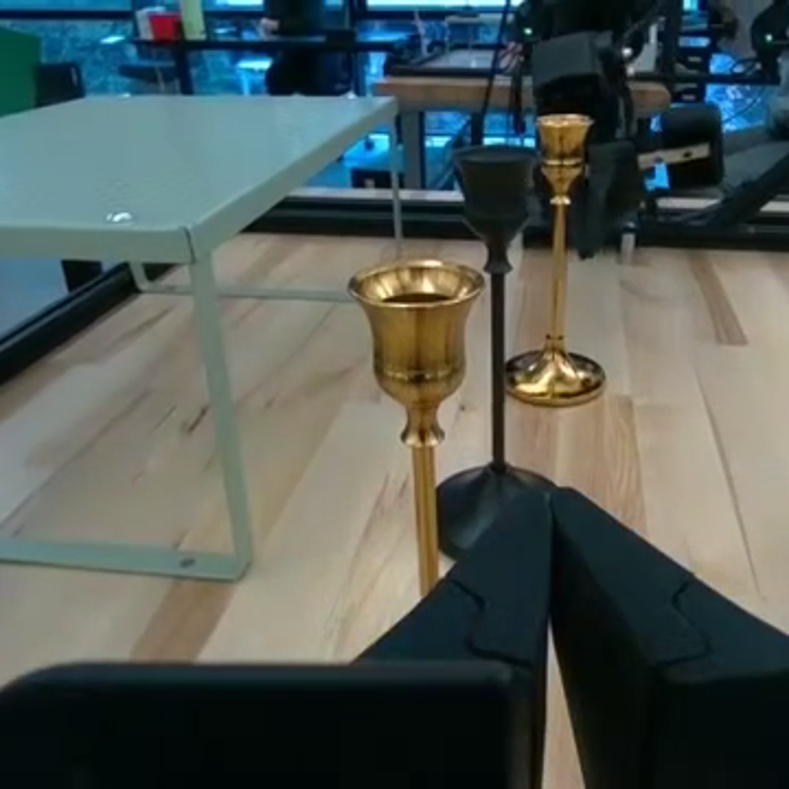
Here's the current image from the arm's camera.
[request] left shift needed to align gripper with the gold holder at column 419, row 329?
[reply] Yes
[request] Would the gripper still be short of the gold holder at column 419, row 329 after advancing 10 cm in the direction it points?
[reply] No
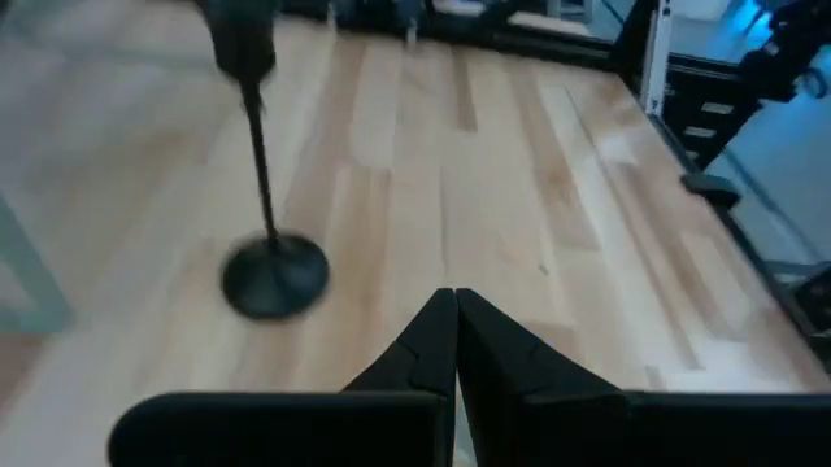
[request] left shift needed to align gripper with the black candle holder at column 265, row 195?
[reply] Yes
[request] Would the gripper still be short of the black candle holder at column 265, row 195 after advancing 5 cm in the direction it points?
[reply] Yes
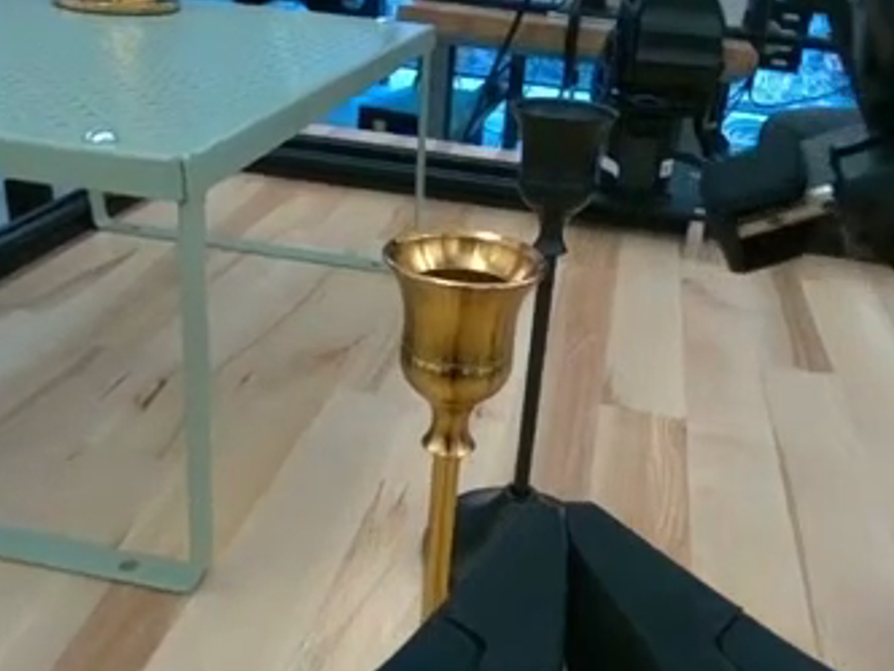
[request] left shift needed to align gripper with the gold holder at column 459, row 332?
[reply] Yes
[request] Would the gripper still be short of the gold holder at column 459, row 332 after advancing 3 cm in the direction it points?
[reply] Yes
